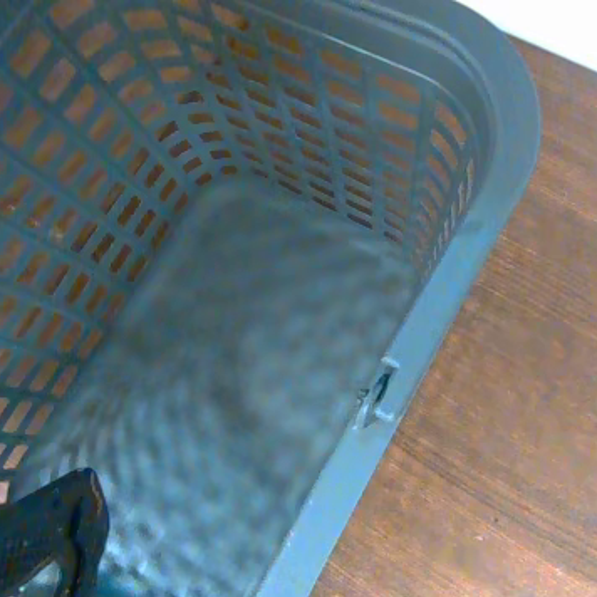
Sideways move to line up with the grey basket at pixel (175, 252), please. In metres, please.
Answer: 0.185 m left
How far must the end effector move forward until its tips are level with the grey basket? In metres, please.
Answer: approximately 0.395 m
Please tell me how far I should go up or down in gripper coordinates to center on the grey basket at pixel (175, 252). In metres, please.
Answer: 0.105 m down
